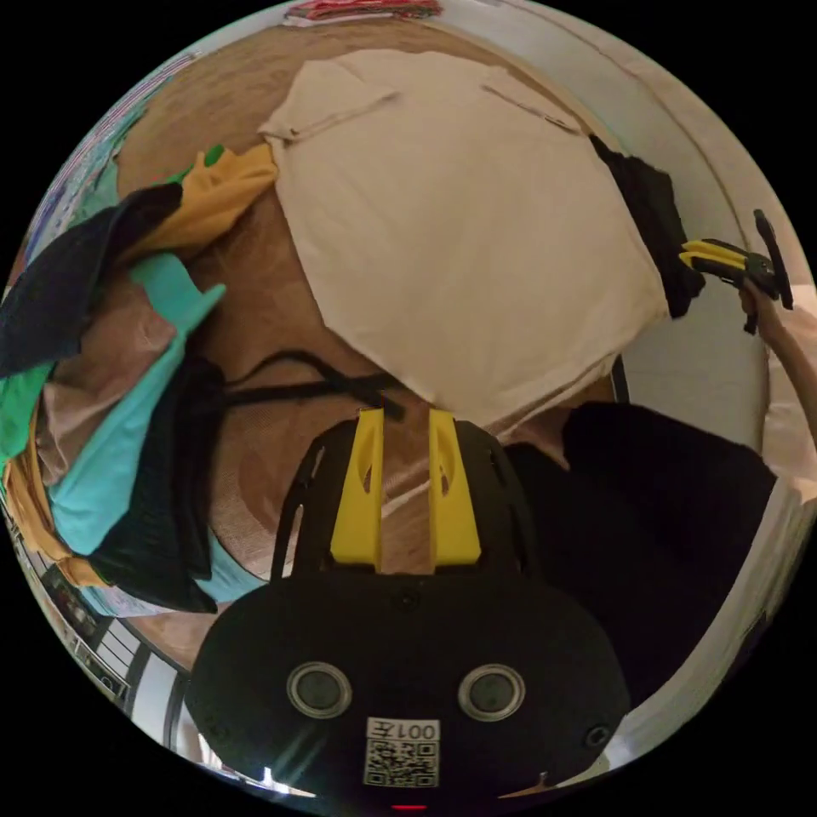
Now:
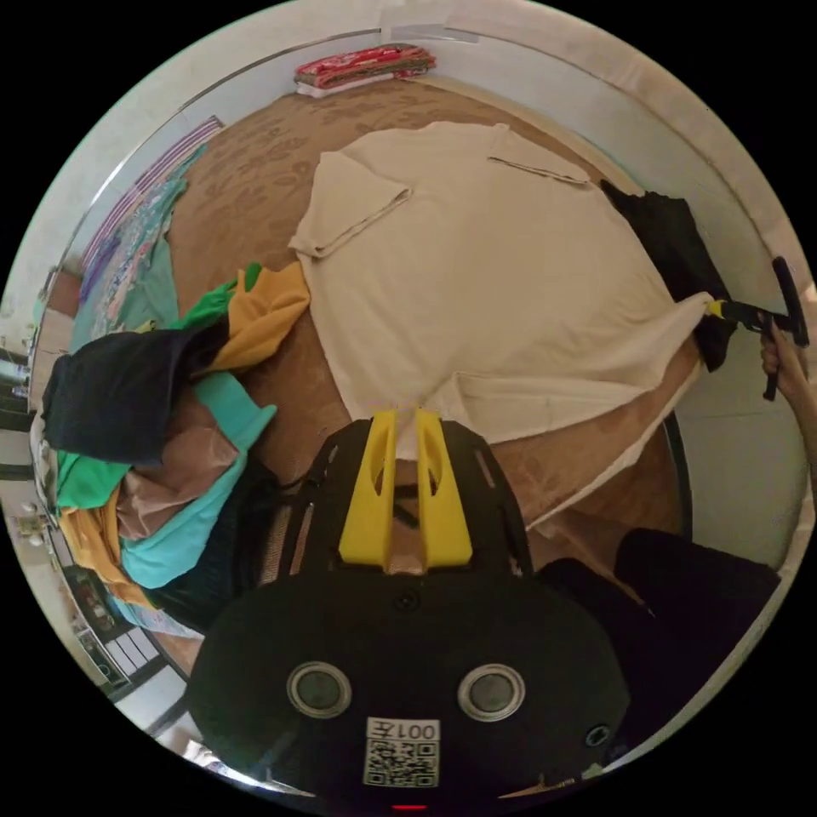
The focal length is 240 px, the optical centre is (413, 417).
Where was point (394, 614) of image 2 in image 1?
on the gripper
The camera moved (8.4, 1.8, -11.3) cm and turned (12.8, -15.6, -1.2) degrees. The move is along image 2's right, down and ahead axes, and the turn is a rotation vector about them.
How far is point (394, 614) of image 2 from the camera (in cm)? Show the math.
In image 1: it moves with the camera, so can't triangulate
Depth by eye: about 4.4 cm
